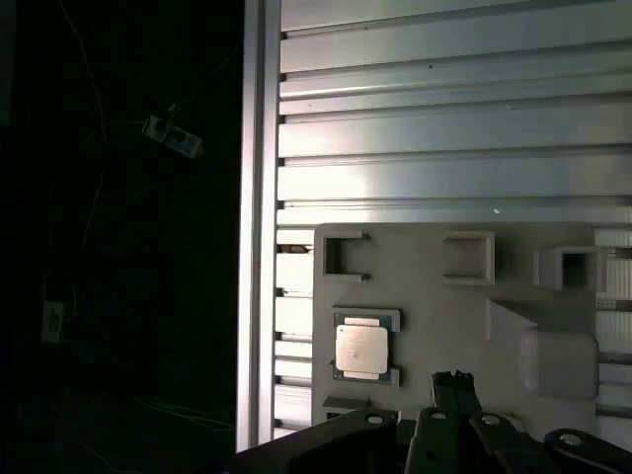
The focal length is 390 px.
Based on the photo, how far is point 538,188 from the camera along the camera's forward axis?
298 mm

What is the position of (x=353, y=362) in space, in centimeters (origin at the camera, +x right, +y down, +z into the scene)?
(3.1, 9.5, 31.4)

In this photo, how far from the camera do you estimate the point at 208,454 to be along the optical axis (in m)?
1.235

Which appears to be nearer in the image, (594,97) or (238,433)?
(594,97)

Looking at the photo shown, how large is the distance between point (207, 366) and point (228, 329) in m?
0.141

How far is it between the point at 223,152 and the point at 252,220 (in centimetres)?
94.4

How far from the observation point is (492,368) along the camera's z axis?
29.9 cm

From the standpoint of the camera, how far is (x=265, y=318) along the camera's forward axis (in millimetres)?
352

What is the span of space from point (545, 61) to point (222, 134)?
3.495 ft

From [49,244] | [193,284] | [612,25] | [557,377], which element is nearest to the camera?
[557,377]

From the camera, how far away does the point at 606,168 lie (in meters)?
0.286

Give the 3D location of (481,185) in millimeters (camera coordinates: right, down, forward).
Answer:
(133, -47, 309)

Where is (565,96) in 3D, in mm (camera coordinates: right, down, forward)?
(190, -112, 293)

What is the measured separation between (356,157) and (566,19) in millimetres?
187

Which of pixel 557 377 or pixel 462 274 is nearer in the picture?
pixel 557 377

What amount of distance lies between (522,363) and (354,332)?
15.0 cm

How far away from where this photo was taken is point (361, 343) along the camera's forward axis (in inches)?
12.33

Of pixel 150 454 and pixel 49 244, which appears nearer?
pixel 150 454

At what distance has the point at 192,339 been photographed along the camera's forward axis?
4.100 feet

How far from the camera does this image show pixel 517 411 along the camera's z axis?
0.294 metres

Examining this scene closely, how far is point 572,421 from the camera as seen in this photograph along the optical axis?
28.6 cm

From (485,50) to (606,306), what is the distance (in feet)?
0.712

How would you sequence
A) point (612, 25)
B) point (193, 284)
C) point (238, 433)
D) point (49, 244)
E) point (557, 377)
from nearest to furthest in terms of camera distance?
point (557, 377), point (612, 25), point (238, 433), point (193, 284), point (49, 244)
